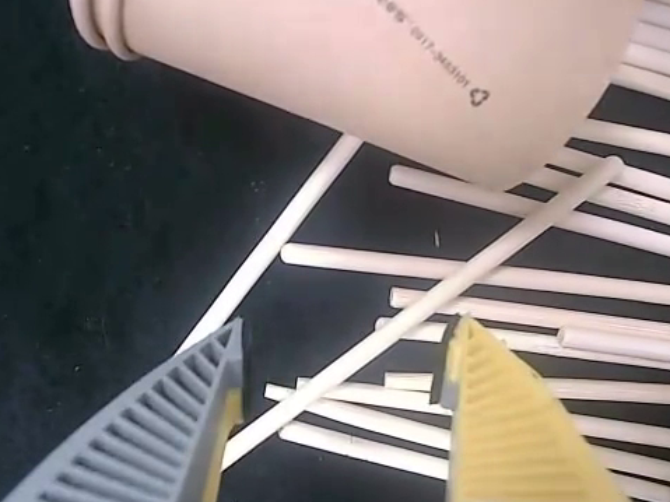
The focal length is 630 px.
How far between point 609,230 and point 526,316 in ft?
0.105

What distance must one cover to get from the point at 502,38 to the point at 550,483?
73 mm

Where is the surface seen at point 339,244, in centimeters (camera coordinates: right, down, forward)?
(0.1, -0.2, 17.5)

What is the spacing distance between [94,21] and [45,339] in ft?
0.312

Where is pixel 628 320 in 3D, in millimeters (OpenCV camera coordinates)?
(80, 19, 178)

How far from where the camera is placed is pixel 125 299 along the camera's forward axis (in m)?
0.174

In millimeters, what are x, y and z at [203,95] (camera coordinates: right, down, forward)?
(-35, -41, 169)

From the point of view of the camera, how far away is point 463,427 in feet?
0.335

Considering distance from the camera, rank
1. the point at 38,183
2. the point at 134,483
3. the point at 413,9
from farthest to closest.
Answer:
1. the point at 38,183
2. the point at 413,9
3. the point at 134,483

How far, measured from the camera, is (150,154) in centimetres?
17.0

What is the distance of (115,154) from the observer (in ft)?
0.556

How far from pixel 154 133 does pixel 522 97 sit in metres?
0.098

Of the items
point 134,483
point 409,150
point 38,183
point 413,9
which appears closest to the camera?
point 134,483

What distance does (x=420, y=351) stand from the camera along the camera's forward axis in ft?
0.591

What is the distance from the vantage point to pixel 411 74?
4.51 inches

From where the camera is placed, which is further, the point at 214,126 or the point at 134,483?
the point at 214,126

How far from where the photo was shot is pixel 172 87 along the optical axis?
0.552 feet

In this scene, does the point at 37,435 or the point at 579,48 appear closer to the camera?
the point at 579,48

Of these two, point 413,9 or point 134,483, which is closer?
point 134,483

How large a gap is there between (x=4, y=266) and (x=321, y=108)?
10.4 centimetres

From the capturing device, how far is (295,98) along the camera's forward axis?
4.89 inches

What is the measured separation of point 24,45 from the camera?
0.165m

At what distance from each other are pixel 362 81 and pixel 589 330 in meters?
0.101
